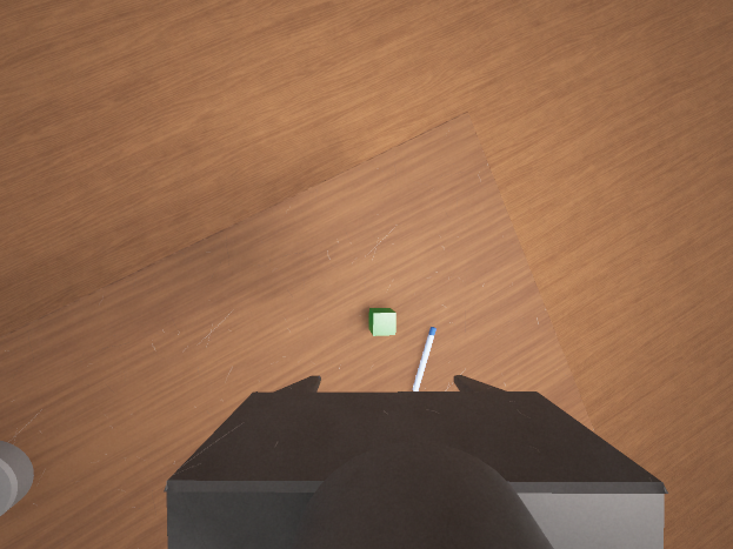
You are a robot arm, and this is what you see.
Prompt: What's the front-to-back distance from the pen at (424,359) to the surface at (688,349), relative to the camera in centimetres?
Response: Roughly 100.6 cm.

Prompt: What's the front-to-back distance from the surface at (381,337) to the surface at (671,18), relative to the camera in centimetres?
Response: Roughly 81.7 cm.

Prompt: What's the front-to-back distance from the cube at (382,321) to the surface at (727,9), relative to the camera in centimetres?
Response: Roughly 89.6 cm.

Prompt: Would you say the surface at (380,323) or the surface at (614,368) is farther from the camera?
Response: The surface at (614,368).

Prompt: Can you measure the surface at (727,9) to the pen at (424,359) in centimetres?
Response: Roughly 225.3 cm.

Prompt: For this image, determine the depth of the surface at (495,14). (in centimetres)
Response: Roughly 105.4 cm.

